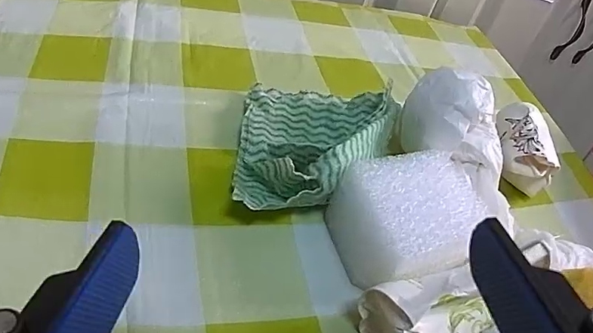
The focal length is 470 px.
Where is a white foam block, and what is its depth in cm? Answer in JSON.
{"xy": [401, 214], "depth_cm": 21.9}
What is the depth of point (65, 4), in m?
0.359
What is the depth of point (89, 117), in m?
0.275
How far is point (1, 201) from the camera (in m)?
0.209
